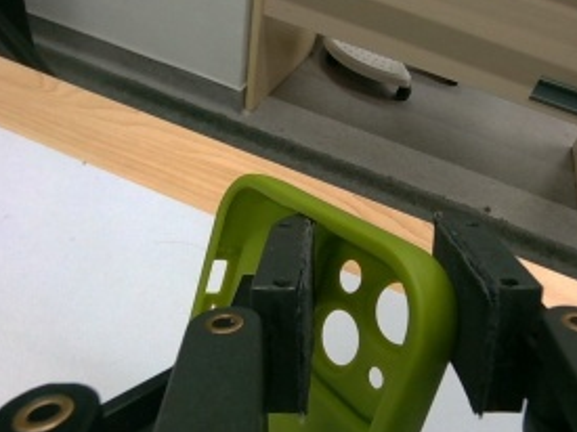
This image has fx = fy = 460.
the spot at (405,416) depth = 83 mm
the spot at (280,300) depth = 75 mm
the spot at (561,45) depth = 1035 mm
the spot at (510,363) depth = 72 mm
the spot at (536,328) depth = 69 mm
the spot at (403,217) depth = 353 mm
